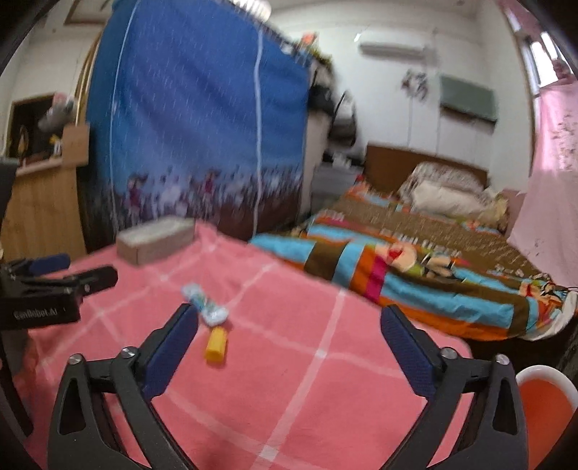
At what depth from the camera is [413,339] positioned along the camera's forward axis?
0.073m

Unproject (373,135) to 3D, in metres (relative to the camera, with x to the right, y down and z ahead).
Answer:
(0.954, -1.164, 2.115)

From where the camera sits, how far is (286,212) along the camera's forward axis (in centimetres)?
165.7

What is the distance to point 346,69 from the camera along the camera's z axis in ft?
6.452

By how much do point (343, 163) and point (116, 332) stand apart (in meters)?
2.164

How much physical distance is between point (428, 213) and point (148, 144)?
5.939 ft

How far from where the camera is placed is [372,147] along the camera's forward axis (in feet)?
6.863

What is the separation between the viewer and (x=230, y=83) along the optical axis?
836mm

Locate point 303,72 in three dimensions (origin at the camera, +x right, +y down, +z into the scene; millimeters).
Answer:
(134, -1343, 1398)

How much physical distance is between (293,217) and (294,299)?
1.589m

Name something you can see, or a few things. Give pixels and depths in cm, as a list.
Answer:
- tissue box [155, 240]: 29.3 cm
- pink checked cloth [307, 362]: 16.4 cm

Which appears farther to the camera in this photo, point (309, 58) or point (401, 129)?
point (401, 129)

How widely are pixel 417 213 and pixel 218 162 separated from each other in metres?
1.363

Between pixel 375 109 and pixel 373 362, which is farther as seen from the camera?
pixel 375 109

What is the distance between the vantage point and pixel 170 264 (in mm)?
286

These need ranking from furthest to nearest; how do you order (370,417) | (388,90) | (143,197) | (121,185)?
(388,90), (143,197), (121,185), (370,417)

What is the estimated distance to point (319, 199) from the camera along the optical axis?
2.101 metres

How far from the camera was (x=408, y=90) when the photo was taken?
1734 mm
